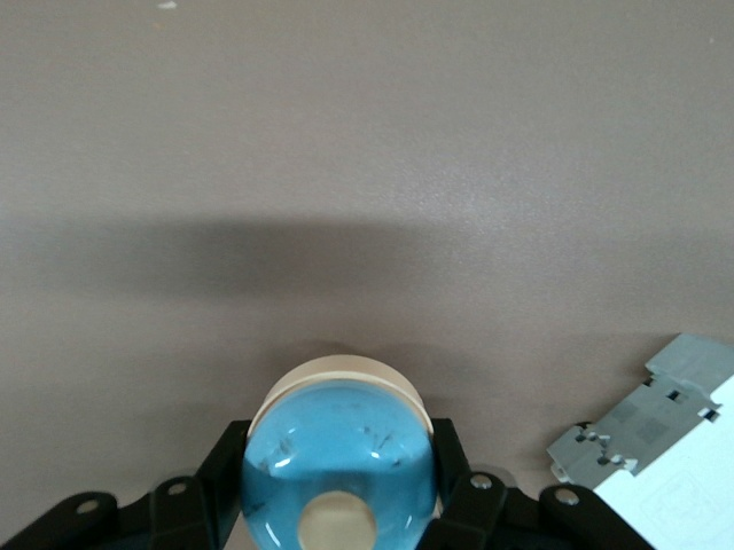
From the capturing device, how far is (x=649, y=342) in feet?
0.57

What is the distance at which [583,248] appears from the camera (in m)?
0.17

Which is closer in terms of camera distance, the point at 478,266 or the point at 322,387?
the point at 322,387

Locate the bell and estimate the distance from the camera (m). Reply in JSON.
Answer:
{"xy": [338, 440], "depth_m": 0.117}

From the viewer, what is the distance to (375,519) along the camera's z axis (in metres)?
0.11

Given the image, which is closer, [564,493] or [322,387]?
[564,493]

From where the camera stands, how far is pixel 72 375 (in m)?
0.18

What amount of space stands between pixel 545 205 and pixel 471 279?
39mm

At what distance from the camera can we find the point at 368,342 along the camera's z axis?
6.89 inches

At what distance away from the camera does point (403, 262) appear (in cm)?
17.2

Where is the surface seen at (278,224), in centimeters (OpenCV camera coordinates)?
(-3.5, -2.0, 17.1)

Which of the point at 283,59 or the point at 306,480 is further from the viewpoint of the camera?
the point at 283,59

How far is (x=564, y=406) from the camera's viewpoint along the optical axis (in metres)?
0.18

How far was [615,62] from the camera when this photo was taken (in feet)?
0.54

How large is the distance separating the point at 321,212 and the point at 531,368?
0.10 meters

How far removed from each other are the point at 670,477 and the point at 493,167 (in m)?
0.12

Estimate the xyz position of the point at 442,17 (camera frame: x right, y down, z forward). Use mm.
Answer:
(27, -96, 163)

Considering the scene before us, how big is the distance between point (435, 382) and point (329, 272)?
0.198 ft
